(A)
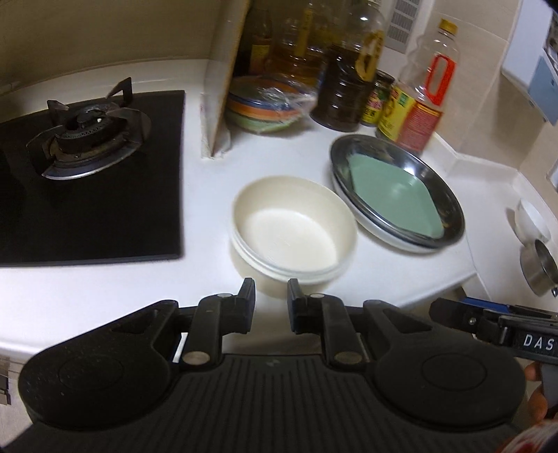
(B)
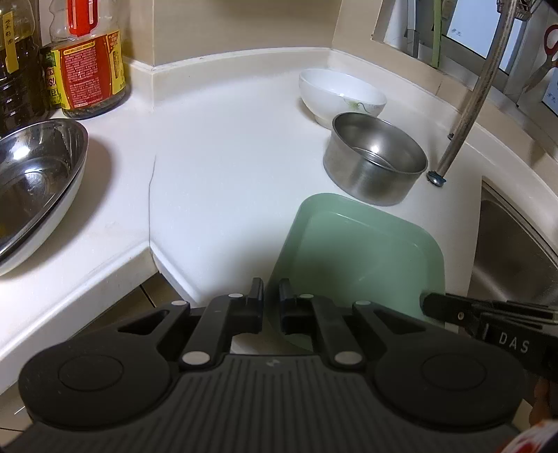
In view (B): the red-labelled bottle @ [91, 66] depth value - 237mm.
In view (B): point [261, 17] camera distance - 352mm.
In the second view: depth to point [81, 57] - 218mm.
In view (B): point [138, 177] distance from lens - 226mm.
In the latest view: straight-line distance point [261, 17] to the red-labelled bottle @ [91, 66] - 292mm.
